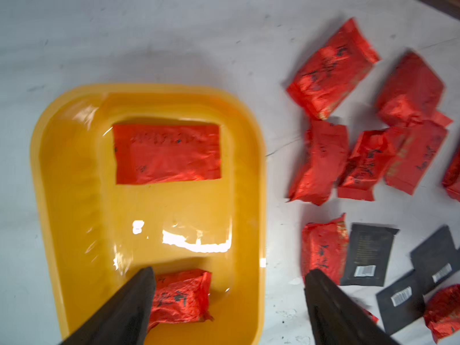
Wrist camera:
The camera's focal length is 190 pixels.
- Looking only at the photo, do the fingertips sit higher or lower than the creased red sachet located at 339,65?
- The fingertips are lower in the photo.
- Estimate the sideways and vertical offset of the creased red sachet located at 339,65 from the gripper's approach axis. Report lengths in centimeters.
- The sideways and vertical offset from the gripper's axis to the creased red sachet located at 339,65 is 11.2 cm right and 8.8 cm up.
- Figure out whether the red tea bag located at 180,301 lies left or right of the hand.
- From what I can see, left.
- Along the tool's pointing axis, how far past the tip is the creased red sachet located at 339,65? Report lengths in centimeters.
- Something like 16.3 cm.
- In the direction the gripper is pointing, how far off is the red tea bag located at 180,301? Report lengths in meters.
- It's 0.060 m.
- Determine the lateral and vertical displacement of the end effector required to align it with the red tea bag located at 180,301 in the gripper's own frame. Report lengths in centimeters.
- The in-plane displacement from the gripper axis to the red tea bag located at 180,301 amounts to 5.3 cm left and 11.6 cm down.
